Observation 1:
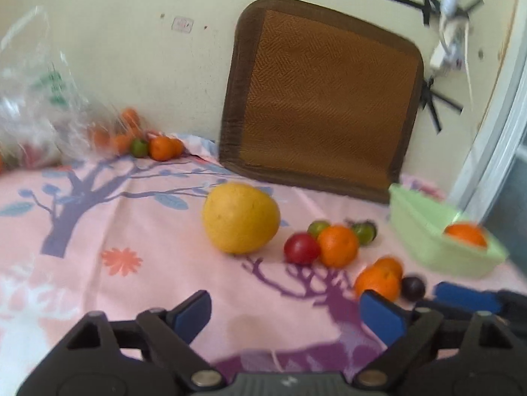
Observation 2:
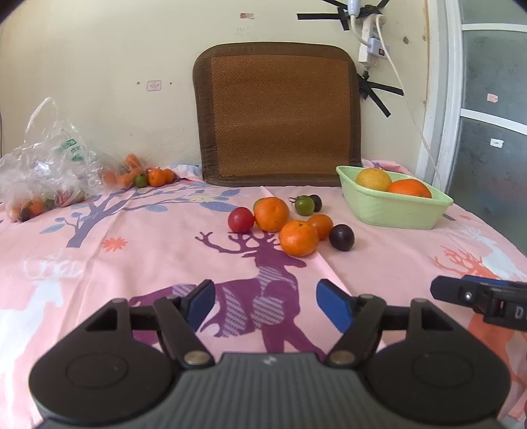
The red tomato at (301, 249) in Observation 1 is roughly 0.032 m across.
